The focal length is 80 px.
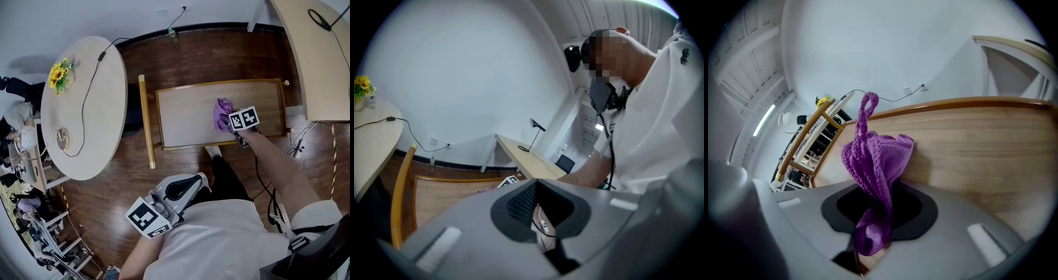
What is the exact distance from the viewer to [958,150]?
71 millimetres

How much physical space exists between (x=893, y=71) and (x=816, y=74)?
152.0 cm

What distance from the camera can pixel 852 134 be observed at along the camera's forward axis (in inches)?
10.30

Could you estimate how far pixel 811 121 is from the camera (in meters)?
0.254

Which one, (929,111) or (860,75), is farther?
(860,75)

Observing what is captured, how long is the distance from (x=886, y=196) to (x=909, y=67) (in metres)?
0.941

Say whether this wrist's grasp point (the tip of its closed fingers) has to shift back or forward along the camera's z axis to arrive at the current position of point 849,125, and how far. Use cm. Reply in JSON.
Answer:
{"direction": "forward", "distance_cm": 22.4}

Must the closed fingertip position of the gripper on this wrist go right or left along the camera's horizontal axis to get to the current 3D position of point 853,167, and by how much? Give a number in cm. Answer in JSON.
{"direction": "left", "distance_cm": 2.2}

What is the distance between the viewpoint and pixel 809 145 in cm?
36.6

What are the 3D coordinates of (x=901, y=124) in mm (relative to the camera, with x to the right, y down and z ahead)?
(35, -26, 150)

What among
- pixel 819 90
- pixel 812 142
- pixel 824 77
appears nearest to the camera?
pixel 812 142

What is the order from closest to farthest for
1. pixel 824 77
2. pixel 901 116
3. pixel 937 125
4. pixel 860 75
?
1. pixel 937 125
2. pixel 901 116
3. pixel 860 75
4. pixel 824 77

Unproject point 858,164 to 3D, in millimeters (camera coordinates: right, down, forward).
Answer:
(-23, 25, 75)

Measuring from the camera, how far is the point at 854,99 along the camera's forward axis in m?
1.337

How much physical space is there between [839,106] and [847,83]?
0.960 meters

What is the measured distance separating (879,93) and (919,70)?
1.899 feet

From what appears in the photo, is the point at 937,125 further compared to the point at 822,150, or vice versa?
the point at 822,150

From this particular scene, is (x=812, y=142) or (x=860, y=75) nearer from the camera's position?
(x=812, y=142)

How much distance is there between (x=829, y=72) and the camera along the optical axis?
976 mm

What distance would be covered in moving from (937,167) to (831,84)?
5.929ft

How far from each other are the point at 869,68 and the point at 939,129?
1069 millimetres

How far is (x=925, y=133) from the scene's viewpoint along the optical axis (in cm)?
11.1

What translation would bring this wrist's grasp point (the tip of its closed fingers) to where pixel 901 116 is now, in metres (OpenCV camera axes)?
(0.045, -0.099, 0.059)

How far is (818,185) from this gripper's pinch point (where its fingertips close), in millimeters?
240

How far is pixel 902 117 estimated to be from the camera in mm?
161

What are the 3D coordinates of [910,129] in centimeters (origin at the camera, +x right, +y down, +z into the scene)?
(4.5, -1.6, 13.4)

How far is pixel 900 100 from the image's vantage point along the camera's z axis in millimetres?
1003
